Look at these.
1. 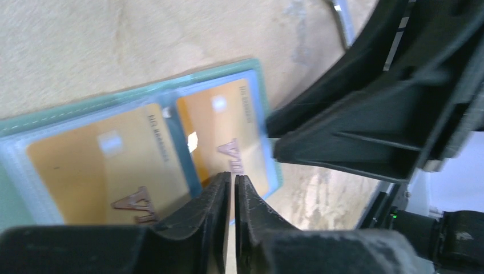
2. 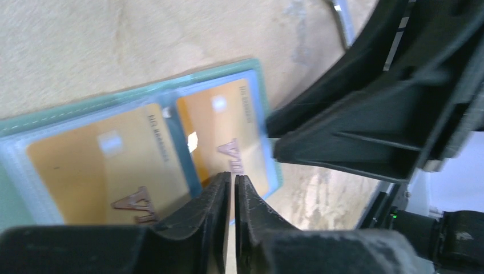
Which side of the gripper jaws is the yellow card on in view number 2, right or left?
left
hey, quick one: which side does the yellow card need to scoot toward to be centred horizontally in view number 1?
right
